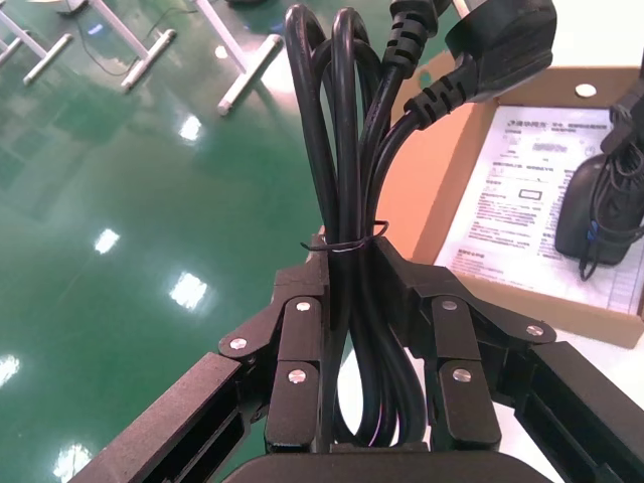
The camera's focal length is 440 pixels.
range to the point at (629,218): 1.1 ft
the point at (265,217) vs the point at (10,82) nearer: the point at (265,217)
the point at (250,117) to the point at (301,177) straight line: 1.5 ft
lens-to-point at (250,117) distance: 6.3 ft
which nearer the point at (475,275) vs the point at (181,214): the point at (475,275)
3D dist the point at (10,82) to the point at (629,218): 13.5 ft
